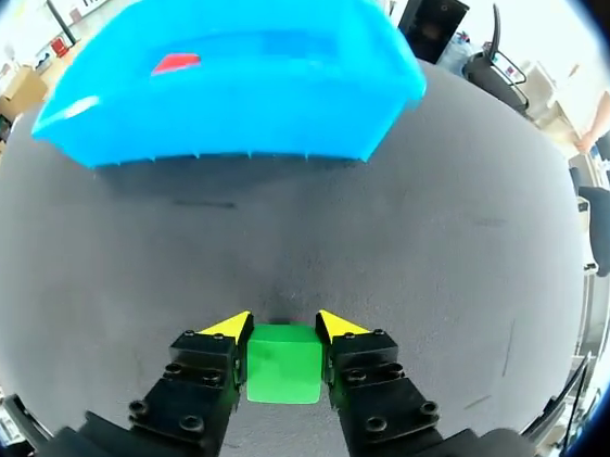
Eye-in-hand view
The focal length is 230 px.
Check: the green cube near x=283, y=371 nearer than 10cm to camera? True or false?
true
Distance between point x=255, y=303 and the red cube near x=177, y=61 please
In centimeters, please. Leave out the unit.
16.9
What distance is there between the green cube near x=283, y=371 and the blue box near x=231, y=119 (centimeters)? Leave out the unit.
11.3
